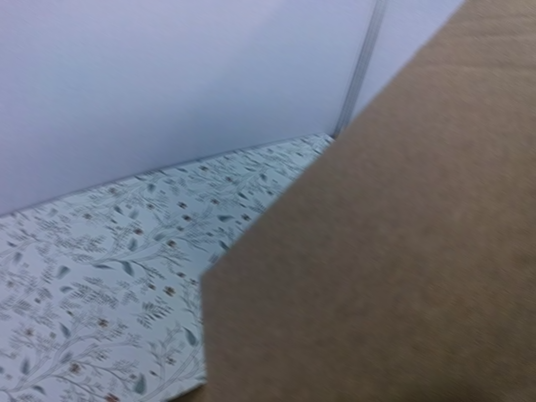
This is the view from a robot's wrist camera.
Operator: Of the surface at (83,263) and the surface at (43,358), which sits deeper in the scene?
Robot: the surface at (83,263)
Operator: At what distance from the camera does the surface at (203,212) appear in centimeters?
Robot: approximately 60.2 cm
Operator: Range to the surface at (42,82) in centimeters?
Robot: approximately 38.5 cm
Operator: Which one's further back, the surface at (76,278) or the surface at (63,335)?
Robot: the surface at (76,278)
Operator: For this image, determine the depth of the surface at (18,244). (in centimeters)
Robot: approximately 42.7 cm
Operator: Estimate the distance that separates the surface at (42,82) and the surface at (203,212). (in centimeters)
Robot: approximately 42.7 cm
